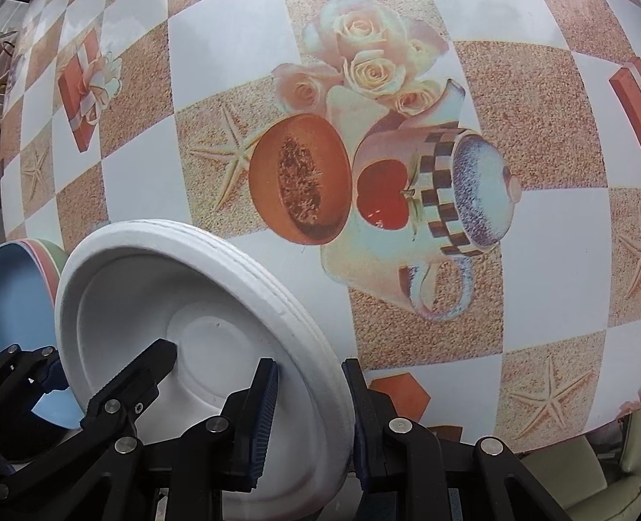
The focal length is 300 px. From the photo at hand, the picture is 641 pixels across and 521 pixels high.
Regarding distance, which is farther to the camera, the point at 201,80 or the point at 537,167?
the point at 201,80

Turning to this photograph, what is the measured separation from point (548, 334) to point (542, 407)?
0.049 meters

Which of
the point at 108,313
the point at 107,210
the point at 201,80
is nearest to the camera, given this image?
the point at 108,313

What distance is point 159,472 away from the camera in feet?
0.178

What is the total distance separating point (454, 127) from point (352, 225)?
0.213 ft

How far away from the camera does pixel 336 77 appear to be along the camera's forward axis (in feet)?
0.397

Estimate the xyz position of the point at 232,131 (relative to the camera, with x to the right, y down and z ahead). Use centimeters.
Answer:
(-4.2, -6.4, 13.5)

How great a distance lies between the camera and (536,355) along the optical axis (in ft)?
0.405

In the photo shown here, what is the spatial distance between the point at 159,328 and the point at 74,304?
0.148 ft

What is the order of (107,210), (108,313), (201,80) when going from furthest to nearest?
(107,210) > (201,80) > (108,313)

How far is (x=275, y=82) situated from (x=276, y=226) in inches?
2.82

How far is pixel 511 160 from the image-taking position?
111mm

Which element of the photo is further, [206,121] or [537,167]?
[206,121]

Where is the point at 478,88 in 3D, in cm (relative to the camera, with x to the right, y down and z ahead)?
(7.2, -8.0, 10.7)

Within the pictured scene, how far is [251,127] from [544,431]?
0.787ft

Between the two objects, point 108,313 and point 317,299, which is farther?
point 317,299

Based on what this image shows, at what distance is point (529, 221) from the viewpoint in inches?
4.48

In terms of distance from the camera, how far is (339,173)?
0.129 m

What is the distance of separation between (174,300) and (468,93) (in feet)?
0.528

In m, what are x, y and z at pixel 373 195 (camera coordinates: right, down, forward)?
(0.023, -0.028, 0.128)

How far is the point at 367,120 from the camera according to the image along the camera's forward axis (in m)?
0.123

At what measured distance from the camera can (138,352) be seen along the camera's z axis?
12.2cm

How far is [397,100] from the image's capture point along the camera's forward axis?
0.118 metres
